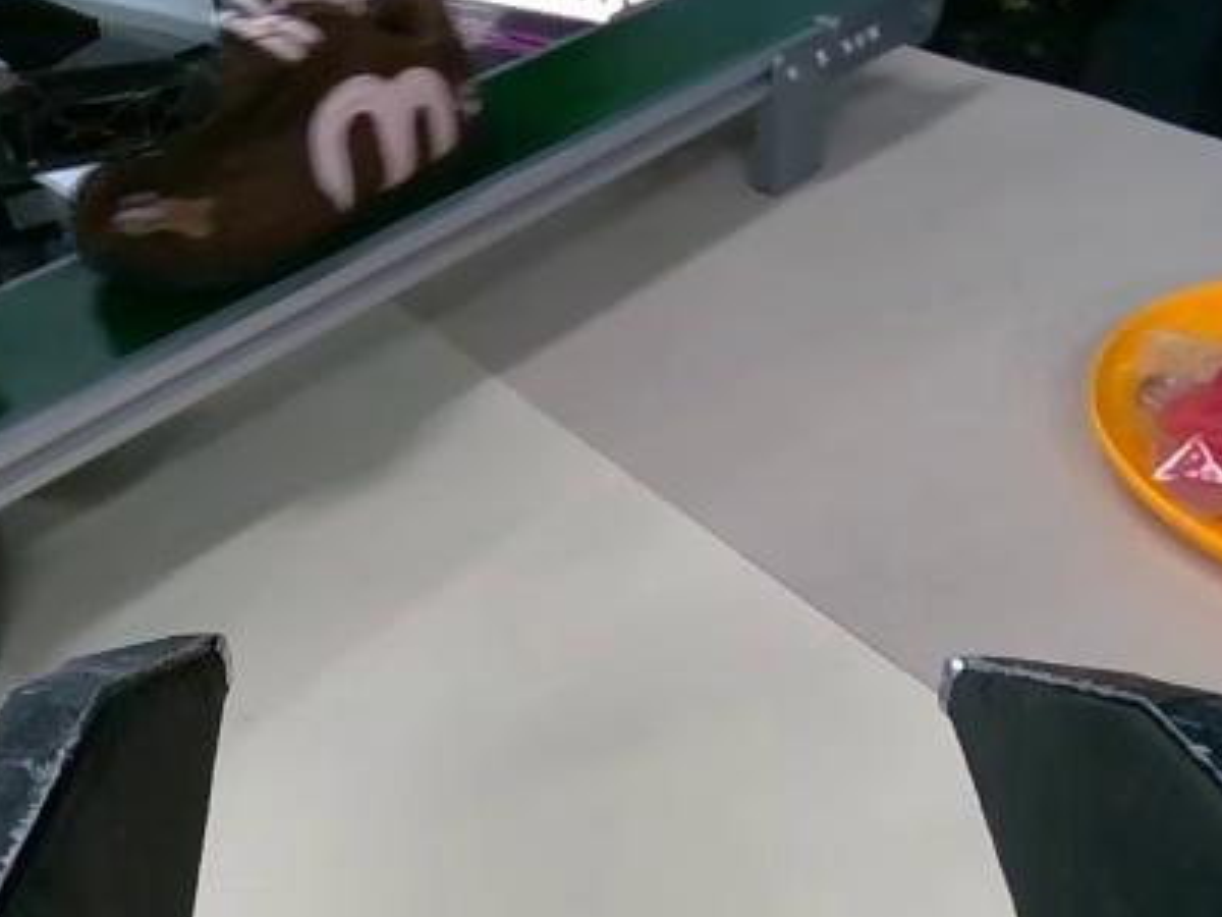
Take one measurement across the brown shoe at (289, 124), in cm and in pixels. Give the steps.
Physical span ~ 16.4 cm
Edges: (76, 238), (457, 35)
Span in the image = sqrt((457 - 76)**2 + (238 - 35)**2) = 432 px
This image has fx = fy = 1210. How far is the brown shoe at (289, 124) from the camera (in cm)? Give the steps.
Distance from the camera = focal length * physical span / span in the image = 1210 * 16.4 / 432 = 45.9 cm
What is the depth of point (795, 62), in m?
0.573
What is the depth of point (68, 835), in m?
0.068
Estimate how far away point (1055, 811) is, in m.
0.087
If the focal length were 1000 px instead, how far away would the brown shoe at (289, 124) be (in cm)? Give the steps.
Distance from the camera = focal length * physical span / span in the image = 1000 * 16.4 / 432 = 38.0 cm
